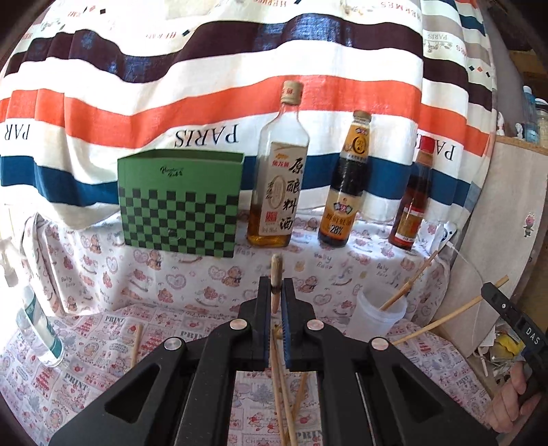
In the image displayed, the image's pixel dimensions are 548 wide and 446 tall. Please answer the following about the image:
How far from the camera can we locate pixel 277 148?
27.0 cm

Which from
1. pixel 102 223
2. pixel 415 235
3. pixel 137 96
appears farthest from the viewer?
pixel 415 235

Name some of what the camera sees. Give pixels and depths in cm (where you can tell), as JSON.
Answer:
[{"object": "green checkered box", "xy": [179, 206], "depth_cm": 25.2}, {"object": "wooden chopstick", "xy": [274, 274]}, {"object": "translucent white cup", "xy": [380, 314], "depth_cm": 28.6}, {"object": "clear bottle", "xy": [37, 322]}]

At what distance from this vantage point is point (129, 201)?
239 mm

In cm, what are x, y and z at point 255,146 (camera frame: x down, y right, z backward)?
(-13.8, -2.8, -33.3)

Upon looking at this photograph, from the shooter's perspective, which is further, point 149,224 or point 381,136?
point 381,136

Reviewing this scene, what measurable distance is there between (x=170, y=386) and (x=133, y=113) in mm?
395

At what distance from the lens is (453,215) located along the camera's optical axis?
0.39 metres

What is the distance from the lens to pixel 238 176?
24.5 centimetres

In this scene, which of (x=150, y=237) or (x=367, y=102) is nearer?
(x=150, y=237)

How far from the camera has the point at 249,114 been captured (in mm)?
308

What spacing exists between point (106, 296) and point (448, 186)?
0.75m

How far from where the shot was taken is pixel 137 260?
296 millimetres

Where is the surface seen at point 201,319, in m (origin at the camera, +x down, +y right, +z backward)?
(0.166, -0.131, -0.346)

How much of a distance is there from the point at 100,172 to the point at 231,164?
250 millimetres

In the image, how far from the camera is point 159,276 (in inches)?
12.29

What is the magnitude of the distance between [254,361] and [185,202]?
23.0 cm

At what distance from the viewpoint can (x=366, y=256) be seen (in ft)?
1.19
